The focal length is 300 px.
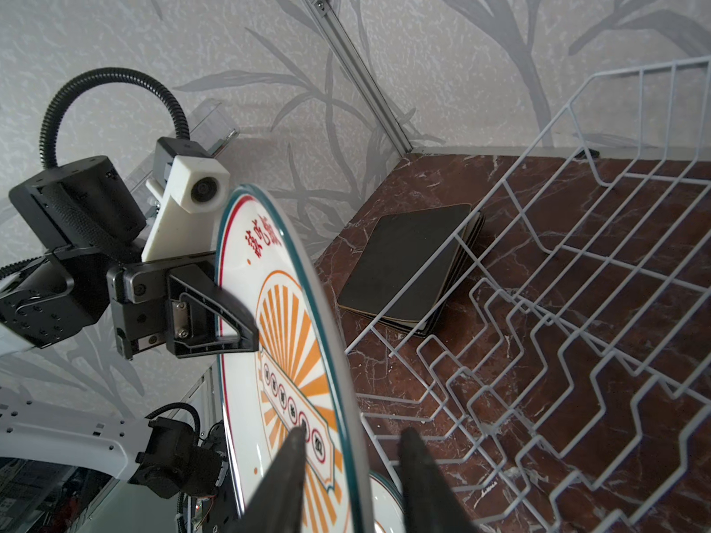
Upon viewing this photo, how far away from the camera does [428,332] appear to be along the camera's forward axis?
1.361 ft

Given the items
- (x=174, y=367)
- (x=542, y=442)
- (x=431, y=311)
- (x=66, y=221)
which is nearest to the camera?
(x=66, y=221)

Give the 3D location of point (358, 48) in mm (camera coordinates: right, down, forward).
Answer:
(7, -467, 690)

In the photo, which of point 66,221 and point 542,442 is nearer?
point 66,221

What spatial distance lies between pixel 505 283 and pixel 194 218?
37.5 cm

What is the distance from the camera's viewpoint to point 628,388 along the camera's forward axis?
0.272 metres

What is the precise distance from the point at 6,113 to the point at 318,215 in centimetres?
59.5

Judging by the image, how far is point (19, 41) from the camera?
48.1 centimetres

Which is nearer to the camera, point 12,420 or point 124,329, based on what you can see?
point 124,329

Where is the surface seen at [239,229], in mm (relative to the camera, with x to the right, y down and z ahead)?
(-68, -20, 174)

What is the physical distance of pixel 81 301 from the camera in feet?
0.833

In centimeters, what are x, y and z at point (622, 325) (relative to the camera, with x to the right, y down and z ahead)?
(26.3, 5.5, 30.2)

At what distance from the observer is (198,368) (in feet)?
2.555

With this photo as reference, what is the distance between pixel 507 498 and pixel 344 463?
0.970 ft

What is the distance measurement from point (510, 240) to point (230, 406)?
40.9 cm

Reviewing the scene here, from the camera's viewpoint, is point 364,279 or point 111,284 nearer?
point 111,284

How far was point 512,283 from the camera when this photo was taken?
15.78 inches

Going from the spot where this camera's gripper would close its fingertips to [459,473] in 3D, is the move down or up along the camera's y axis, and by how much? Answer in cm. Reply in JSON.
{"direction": "down", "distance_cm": 15.0}

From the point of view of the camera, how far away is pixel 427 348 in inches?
16.66

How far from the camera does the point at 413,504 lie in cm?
6.8

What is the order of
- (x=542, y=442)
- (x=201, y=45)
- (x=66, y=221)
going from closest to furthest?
(x=66, y=221)
(x=542, y=442)
(x=201, y=45)

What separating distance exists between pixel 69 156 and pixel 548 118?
849 mm

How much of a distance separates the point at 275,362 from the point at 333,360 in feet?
0.364

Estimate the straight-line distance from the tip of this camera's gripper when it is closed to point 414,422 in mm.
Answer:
318

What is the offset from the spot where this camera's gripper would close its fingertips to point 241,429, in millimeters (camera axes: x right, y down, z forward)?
(-81, 61, 125)

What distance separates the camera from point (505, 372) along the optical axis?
339mm

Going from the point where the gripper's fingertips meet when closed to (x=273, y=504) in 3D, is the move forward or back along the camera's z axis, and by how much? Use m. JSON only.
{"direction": "back", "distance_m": 0.031}
